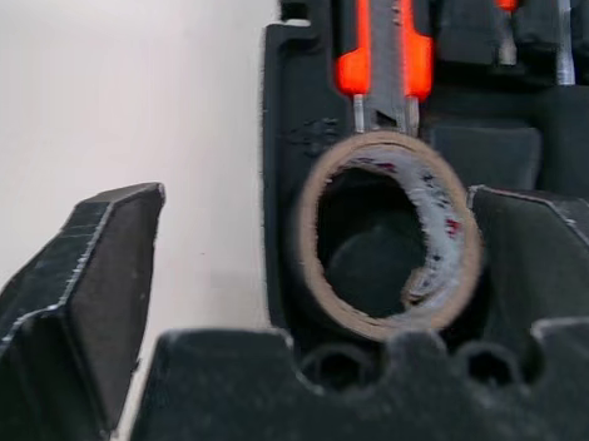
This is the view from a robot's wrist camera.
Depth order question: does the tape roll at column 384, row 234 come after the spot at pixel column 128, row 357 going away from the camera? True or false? true
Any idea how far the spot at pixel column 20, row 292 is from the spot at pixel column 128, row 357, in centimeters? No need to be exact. It's about 2 centimeters.
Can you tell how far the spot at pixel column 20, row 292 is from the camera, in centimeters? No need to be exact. Depth: 6 centimeters.
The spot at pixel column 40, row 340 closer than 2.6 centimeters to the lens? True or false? false
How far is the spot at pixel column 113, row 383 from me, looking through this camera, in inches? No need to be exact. I'd say 3 inches.
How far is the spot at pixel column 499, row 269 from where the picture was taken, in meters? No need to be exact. 0.10 meters.
